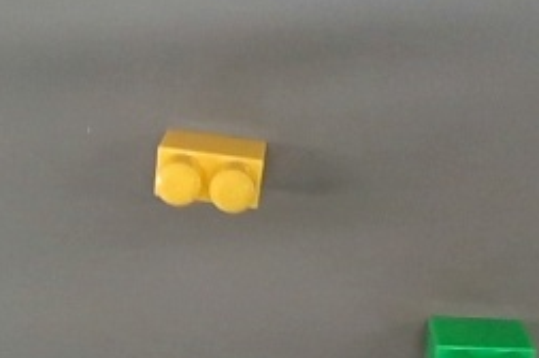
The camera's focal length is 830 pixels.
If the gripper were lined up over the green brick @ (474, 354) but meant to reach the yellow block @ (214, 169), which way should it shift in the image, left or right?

left

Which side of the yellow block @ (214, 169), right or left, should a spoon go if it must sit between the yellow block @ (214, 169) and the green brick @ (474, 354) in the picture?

right

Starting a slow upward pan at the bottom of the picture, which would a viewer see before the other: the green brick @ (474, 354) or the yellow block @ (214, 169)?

the green brick

